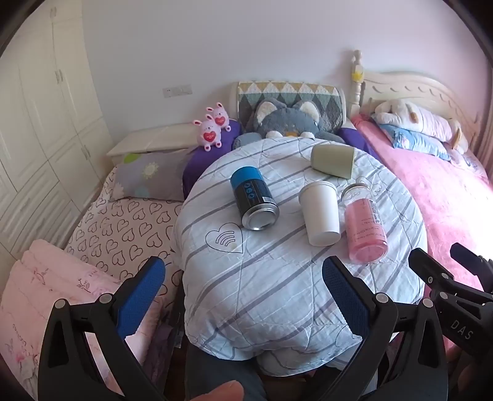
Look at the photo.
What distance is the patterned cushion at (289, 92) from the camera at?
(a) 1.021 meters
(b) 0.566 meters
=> a
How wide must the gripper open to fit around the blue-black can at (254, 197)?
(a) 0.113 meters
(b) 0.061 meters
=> b
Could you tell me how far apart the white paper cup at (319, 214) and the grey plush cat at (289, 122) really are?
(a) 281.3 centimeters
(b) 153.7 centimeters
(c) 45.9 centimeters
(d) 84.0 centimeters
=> d
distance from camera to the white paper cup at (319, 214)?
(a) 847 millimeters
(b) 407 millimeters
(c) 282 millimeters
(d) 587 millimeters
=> c
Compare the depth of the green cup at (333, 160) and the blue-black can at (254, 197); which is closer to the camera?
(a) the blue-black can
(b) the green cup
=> a
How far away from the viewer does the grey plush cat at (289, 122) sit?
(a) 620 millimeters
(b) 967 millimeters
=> b
